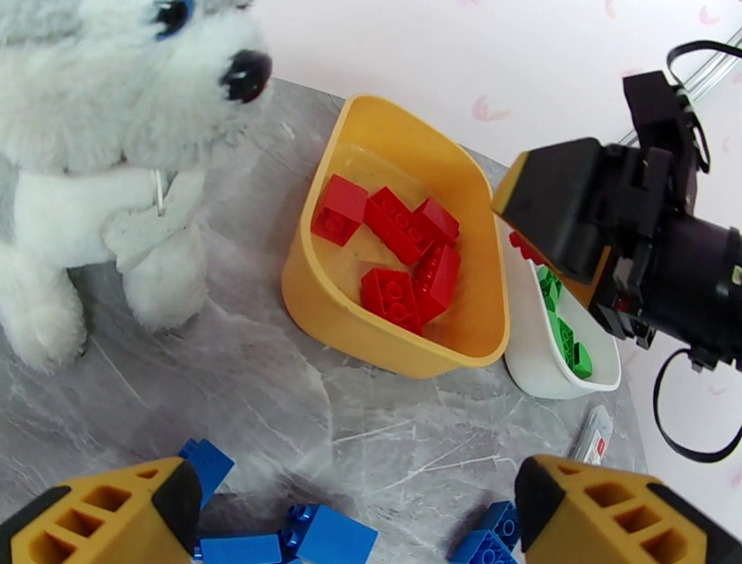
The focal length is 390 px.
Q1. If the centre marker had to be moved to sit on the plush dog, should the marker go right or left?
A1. Left.

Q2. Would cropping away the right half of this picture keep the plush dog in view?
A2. Yes.

